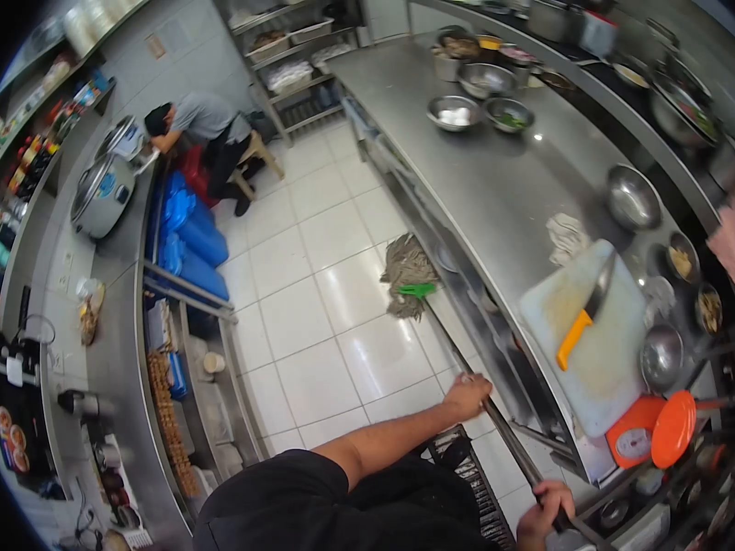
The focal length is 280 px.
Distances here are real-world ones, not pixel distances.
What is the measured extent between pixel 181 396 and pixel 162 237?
2.897ft

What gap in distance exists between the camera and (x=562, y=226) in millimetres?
574

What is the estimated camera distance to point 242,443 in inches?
46.51

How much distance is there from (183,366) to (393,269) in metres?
1.206

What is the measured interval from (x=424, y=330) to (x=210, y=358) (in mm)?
1181

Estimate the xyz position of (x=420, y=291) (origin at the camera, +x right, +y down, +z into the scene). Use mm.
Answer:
(260, 77, 1385)

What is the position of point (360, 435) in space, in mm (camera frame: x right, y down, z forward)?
(-16, 267, 420)

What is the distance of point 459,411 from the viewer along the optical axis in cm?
52.1

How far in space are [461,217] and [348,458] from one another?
59.0 centimetres

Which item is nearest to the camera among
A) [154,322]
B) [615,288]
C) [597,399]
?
[597,399]

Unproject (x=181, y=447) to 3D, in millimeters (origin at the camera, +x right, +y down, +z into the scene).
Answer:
(-706, 629, 730)

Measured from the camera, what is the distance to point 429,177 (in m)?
0.742

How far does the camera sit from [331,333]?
1.514m

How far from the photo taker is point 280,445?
1327mm

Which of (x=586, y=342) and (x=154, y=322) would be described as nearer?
(x=586, y=342)

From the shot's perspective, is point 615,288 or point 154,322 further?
point 154,322

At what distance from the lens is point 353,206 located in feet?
5.871

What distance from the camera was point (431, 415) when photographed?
1.662ft

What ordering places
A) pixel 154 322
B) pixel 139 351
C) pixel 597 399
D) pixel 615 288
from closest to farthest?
pixel 597 399
pixel 615 288
pixel 139 351
pixel 154 322

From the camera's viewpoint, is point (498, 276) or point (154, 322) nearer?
point (498, 276)

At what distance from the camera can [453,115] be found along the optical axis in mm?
762

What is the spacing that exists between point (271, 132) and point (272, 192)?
0.693 m

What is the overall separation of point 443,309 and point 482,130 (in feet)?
3.010
